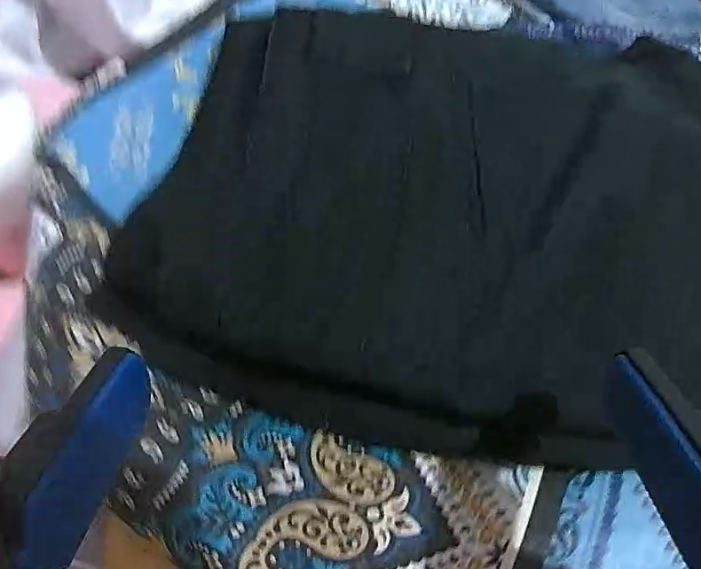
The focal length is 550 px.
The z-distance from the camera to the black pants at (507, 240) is 18.4 centimetres.
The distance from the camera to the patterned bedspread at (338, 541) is 13.0 centimetres.
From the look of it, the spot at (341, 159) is 19.7 centimetres from the camera.
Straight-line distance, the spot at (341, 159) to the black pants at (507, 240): 6.7 centimetres.
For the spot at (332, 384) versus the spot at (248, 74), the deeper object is the spot at (248, 74).
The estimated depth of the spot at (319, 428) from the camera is 15.0 centimetres.
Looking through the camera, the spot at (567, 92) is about 23.1 centimetres away.
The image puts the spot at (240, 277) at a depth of 16.5 centimetres.
